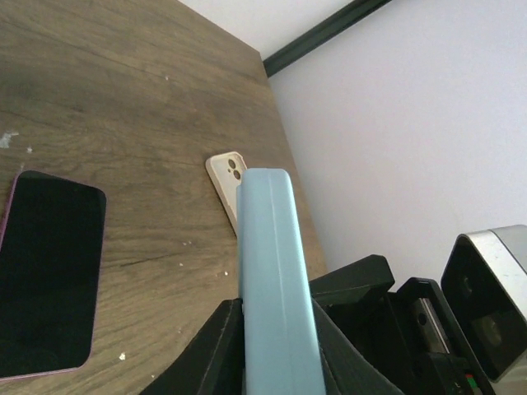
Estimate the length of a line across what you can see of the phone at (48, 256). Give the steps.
True size ≈ 14.6 cm
Opposite edges: (38, 375), (56, 177)
Size in pixels = sqrt((56 - 38)^2 + (375 - 177)^2) = 199 px
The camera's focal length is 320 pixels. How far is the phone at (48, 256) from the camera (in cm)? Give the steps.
Depth = focal length * true size / size in pixels = 320 * 14.6 / 199 = 23.5 cm
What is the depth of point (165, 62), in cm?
44.1
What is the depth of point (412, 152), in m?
0.605
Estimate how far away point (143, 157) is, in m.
0.356
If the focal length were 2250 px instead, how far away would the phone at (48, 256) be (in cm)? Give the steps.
Depth = focal length * true size / size in pixels = 2250 * 14.6 / 199 = 165.1 cm
